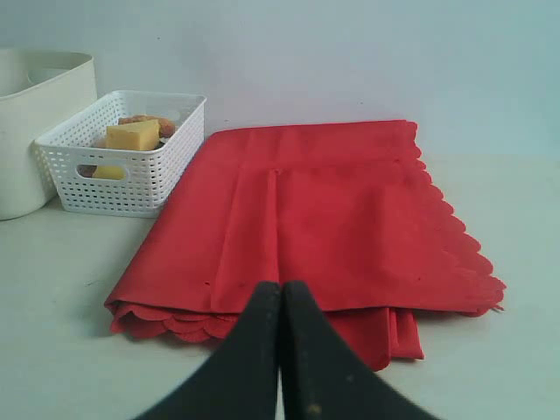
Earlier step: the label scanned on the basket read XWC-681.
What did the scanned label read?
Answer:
XWC-681
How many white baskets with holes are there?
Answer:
one
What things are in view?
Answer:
red cloth, basket with yellow and brown items, white container, dark gripper, pale table
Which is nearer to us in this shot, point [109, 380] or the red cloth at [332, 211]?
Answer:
That would be point [109, 380].
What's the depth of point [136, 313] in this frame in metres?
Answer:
The camera is 0.352 meters from point [136, 313].
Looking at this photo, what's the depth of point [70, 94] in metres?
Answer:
Around 0.539 meters.
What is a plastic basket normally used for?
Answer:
holding and carrying things
